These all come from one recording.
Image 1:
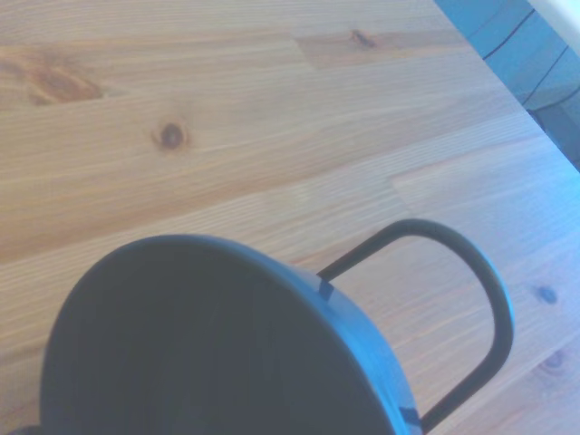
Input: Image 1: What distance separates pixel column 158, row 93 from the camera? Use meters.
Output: 0.315
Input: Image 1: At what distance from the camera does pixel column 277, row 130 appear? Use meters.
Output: 0.336
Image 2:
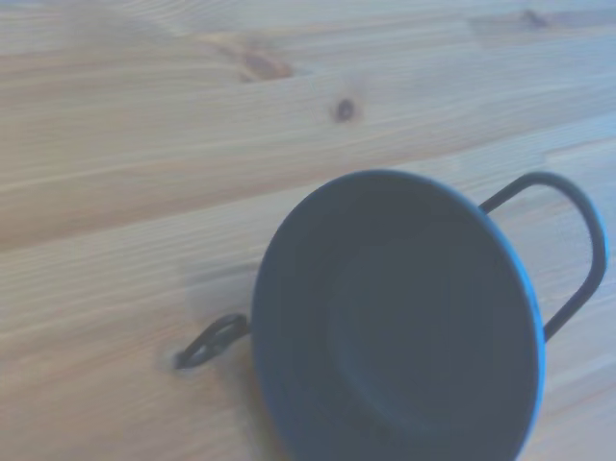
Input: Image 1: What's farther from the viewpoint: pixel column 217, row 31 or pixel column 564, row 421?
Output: pixel column 217, row 31
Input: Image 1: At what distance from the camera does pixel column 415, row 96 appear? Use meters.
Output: 0.411
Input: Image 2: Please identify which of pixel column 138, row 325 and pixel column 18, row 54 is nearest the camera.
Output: pixel column 138, row 325
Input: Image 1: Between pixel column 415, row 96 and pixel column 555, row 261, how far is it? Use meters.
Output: 0.150
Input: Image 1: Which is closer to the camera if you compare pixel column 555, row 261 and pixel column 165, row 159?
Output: pixel column 165, row 159
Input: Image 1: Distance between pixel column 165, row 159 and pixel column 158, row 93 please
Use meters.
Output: 0.047
